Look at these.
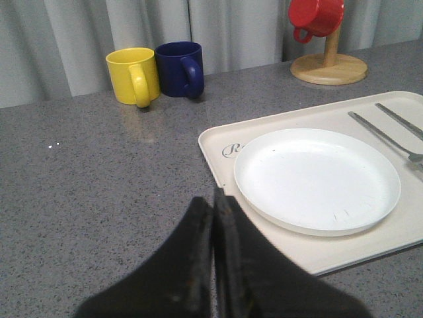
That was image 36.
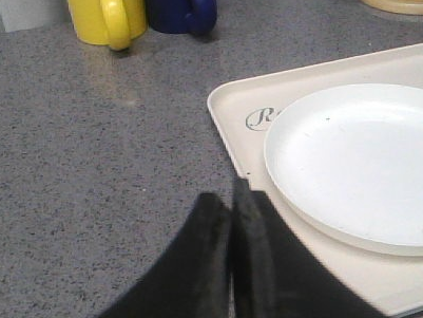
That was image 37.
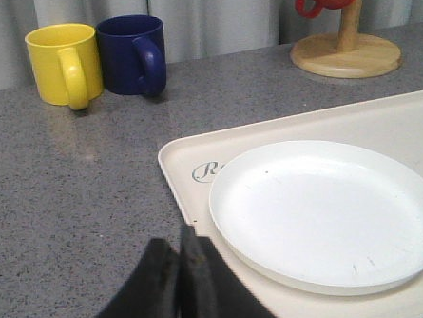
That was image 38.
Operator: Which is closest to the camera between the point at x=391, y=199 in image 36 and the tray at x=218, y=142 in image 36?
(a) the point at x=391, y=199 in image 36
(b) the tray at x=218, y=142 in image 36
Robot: a
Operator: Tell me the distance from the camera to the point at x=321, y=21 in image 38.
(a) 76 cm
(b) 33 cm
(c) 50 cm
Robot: a
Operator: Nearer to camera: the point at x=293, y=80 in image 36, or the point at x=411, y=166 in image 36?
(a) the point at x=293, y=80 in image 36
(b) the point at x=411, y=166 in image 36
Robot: b
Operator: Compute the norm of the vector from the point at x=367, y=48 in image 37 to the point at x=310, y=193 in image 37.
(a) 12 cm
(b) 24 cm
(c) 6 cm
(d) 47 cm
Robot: b
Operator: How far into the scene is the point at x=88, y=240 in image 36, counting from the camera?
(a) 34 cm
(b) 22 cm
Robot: a
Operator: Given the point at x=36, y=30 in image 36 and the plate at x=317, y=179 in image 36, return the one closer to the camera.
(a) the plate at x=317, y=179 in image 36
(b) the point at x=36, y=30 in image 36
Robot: a
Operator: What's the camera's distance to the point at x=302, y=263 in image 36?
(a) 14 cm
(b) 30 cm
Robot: b
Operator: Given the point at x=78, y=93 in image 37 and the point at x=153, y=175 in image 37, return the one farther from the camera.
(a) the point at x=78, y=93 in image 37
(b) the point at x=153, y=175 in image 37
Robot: a
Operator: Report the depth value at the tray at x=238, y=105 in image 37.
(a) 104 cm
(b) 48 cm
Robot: b
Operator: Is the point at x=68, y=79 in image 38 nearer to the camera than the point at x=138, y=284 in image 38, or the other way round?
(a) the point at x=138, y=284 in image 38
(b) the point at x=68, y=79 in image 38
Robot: a
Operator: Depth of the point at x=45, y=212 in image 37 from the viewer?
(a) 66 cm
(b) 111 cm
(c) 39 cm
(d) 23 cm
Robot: c
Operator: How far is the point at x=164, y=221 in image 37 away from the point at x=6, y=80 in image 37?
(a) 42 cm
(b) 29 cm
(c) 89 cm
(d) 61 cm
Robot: b
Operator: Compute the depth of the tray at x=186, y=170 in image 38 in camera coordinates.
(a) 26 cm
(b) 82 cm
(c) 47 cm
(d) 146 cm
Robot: c
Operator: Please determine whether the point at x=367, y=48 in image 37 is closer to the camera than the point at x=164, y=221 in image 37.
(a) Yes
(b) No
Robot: b
